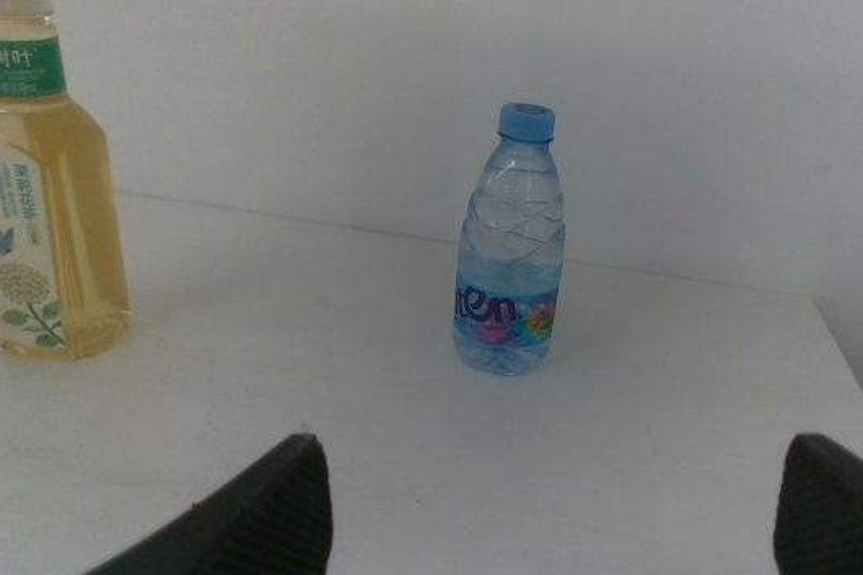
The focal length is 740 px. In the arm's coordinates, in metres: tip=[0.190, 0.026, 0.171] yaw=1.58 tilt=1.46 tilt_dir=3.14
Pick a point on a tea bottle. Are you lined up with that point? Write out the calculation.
Tea bottle: at (44, 194)
Where the gripper would land, going straight down: below the image
Offset right in the image ≈ -0.241 m
Offset up in the image ≈ 0.269 m
Image right, in the arm's axes = (cos(yaw), sin(yaw)) = (cos(1.58), sin(1.58)) = (-0.009, 1.000)
Image up, in the arm's axes = (-sin(yaw), cos(yaw)) = (-1.000, -0.009)
Move = offset right × image right + offset up × image up = -0.241 × (-0.009, 1.000) + 0.269 × (-1.000, -0.009) = (-0.267, -0.243) m
Target = tip + move = (0.190, 0.026) + (-0.267, -0.243) = (-0.077, -0.217) m
Distance to move = √((-0.267)² + (-0.243)²) = 0.361 m
Lined up (within 0.02 m)? 0.361 ≥ 0.02, so no
